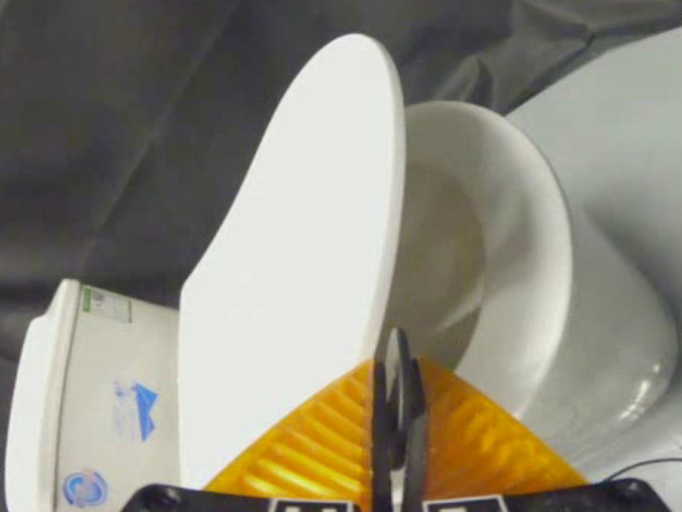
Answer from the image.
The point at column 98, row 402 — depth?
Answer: about 48.4cm
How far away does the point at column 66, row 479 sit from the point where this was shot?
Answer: about 38.2cm
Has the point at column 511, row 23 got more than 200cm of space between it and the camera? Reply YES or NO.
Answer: NO
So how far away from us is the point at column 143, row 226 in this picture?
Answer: about 116.3cm
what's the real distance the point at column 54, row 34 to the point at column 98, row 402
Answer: about 72.7cm
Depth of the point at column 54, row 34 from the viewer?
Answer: about 71.4cm
